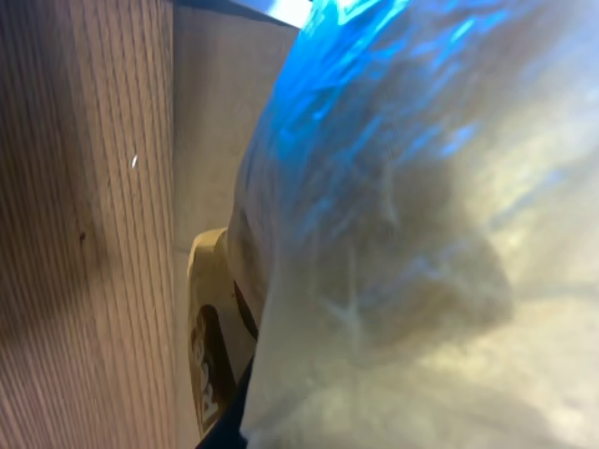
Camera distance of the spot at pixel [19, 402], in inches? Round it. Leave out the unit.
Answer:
6
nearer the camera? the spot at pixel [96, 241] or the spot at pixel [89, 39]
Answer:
spot at pixel [89, 39]
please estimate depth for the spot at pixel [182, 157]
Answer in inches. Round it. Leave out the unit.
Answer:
9
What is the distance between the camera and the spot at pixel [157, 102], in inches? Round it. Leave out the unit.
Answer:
8
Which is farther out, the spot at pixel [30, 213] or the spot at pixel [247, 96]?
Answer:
spot at pixel [247, 96]
